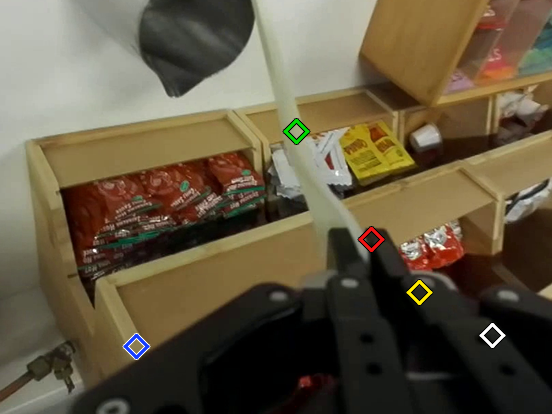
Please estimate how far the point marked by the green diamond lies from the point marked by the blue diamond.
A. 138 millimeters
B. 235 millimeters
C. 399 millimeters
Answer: A. 138 millimeters
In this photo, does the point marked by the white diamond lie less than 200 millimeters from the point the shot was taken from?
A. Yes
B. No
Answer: A. Yes
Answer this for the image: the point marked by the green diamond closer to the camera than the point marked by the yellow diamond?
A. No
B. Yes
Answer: A. No
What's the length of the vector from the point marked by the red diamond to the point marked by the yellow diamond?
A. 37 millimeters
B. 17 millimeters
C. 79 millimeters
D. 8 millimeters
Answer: A. 37 millimeters
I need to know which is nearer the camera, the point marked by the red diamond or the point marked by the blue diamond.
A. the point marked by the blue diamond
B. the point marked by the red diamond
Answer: B. the point marked by the red diamond
